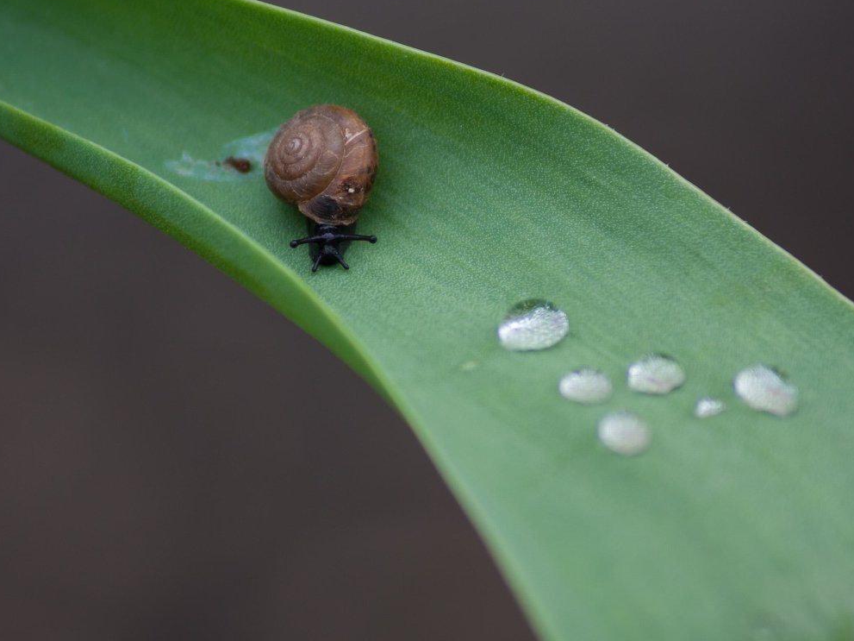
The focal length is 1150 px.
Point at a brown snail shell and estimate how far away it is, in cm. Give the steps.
Position in the image: (323, 164)
Edges: (314, 106), (332, 224)
Size in the image = √((332 − 314)² + (224 − 106)²) = 119 px
True size ≈ 1.0 cm
Distance = focal length × true size ÷ size in the image = 1150 × 1.0 ÷ 119 = 9.7 cm
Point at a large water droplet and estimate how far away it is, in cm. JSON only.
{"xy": [532, 325], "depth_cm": 8.5}
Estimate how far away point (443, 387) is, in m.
0.078
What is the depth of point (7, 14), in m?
0.099
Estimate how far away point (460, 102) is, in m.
0.090
